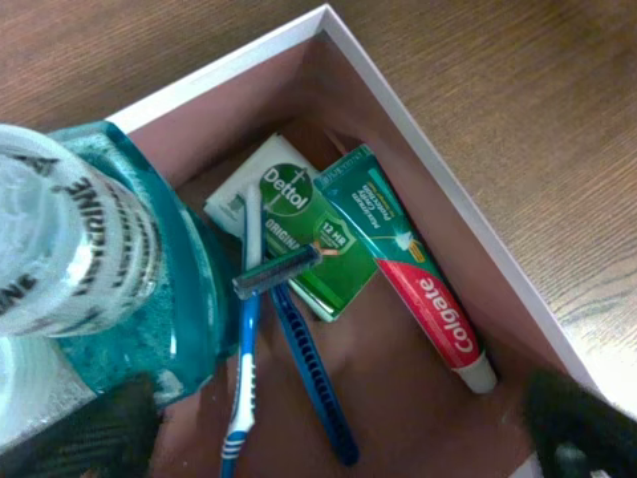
**Question:** depth from camera for the surface at [258, 110]
**Answer:** 21.1 centimeters.

**Question:** The surface at [295, 327] closer than the surface at [556, 52]? Write 1 for yes and 0 for no.
**Answer:** 1

**Question:** How far is the surface at [400, 260] from me, looking through this camera?
**Answer:** 20.5 centimeters.

**Question:** Tell me the distance between the camera and the surface at [340, 344].
**Answer:** 23.5 centimeters.

**Question:** the surface at [122, 86] further than 60 centimeters from cam
Write 1 for yes and 0 for no.
**Answer:** 0

**Question:** Is it more than 10 centimeters from the camera to the surface at [101, 72]? Write 1 for yes and 0 for no.
**Answer:** 1

